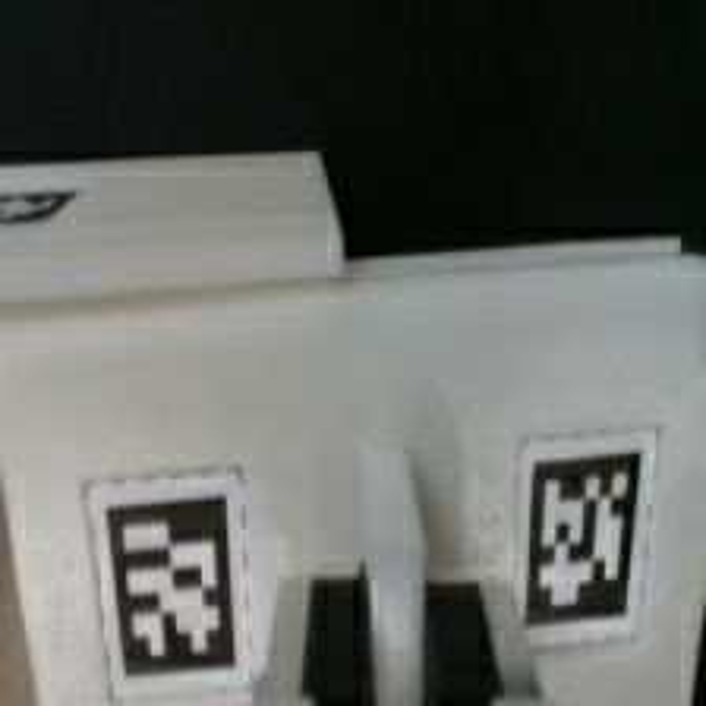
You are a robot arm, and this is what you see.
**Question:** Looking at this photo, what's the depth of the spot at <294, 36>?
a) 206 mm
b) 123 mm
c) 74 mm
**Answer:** b

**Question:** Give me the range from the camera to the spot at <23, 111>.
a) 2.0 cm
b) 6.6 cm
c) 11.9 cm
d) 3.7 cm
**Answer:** c

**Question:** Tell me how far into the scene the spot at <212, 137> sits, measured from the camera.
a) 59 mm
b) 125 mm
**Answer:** b

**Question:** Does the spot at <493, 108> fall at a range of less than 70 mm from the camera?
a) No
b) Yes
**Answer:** a

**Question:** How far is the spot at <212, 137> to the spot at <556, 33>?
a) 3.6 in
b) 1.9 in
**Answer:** a

